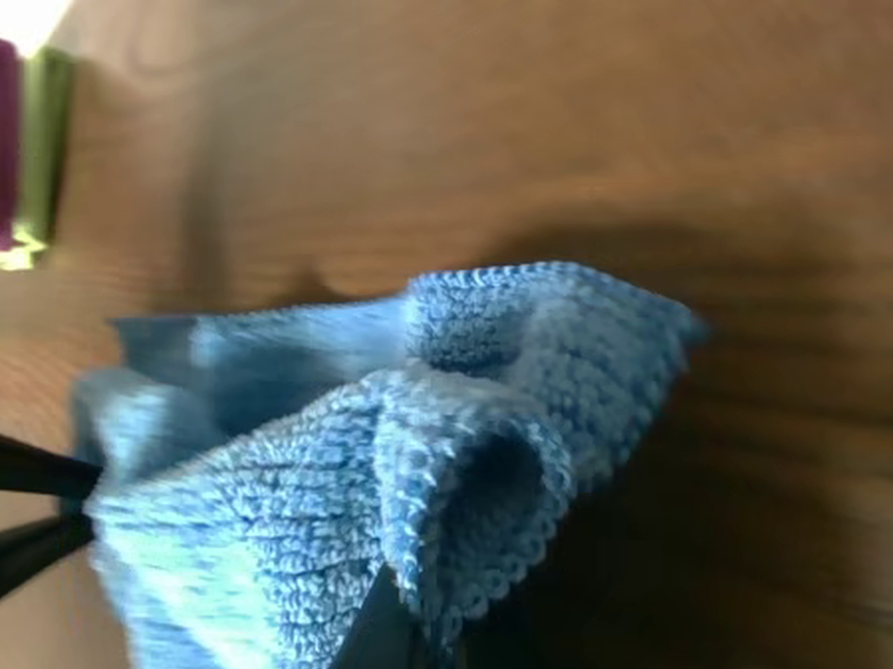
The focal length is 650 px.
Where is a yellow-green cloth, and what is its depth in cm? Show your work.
Location: (46, 70)
Edges: (15, 269), (56, 51)
Apparent size = √((56 − 15)² + (269 − 51)²) = 222 px
Physical size ≈ 16.2 cm
Depth = focal length × physical size ÷ apparent size = 650 × 16.2 ÷ 222 = 47.4 cm
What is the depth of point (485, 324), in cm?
11.4
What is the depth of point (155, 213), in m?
0.289
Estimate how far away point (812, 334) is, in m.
0.085
